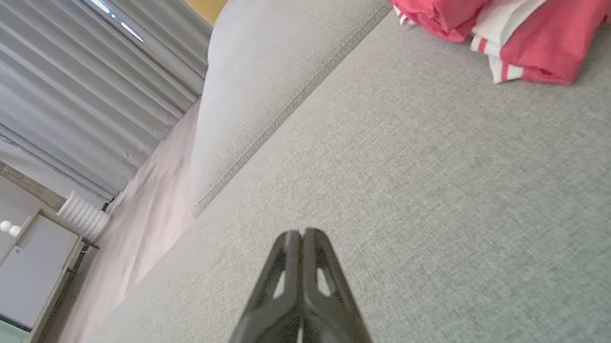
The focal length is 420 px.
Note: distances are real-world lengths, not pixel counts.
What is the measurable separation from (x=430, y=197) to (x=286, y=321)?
5.82 inches

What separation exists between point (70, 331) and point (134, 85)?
2178 millimetres

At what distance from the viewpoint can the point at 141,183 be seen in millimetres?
3321

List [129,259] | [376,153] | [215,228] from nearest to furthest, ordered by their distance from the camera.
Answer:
[376,153], [215,228], [129,259]

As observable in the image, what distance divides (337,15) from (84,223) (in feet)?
10.482

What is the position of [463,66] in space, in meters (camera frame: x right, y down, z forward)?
(0.092, -0.061, 0.255)

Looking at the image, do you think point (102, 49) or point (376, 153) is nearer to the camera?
point (376, 153)

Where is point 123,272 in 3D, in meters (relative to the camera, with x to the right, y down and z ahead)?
(-0.947, 0.523, 2.144)

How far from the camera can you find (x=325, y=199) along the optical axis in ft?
0.887

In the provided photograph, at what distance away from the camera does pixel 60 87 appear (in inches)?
141.41

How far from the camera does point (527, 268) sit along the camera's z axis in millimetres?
154

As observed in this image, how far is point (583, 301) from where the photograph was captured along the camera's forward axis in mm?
135

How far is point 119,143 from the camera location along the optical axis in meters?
3.853

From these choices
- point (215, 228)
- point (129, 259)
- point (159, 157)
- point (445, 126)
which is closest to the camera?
point (445, 126)

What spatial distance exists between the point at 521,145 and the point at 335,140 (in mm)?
147

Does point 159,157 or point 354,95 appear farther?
point 159,157

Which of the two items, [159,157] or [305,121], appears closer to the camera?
[305,121]

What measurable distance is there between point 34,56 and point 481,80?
4.063 meters

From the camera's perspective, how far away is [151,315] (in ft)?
1.202

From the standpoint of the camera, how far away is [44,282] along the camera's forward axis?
8.155 ft

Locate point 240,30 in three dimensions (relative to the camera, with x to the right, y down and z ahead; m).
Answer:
(-0.181, -0.390, 1.210)

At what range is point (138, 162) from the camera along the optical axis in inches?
155.27

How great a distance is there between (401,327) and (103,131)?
4.083 meters
